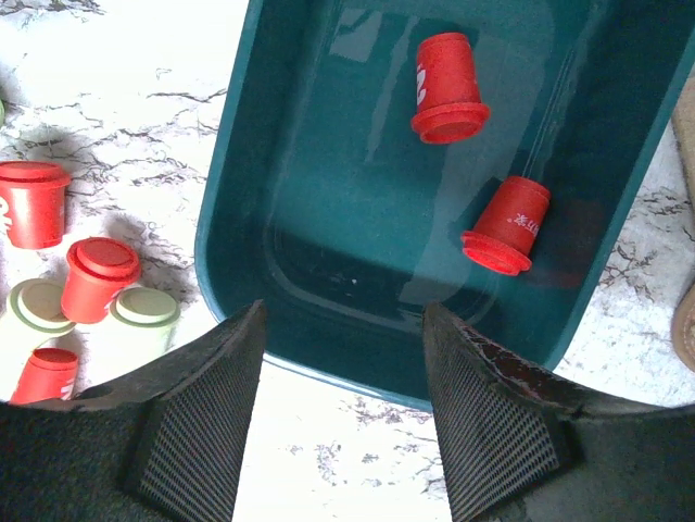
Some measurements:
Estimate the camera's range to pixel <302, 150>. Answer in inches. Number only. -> 9.0
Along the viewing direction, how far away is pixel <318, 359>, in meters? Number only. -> 0.194
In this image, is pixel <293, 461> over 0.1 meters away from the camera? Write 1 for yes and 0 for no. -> 1
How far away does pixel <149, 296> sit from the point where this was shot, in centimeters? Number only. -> 23.5
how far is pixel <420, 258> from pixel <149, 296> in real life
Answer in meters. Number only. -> 0.152
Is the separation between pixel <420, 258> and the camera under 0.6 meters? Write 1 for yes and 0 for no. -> 1
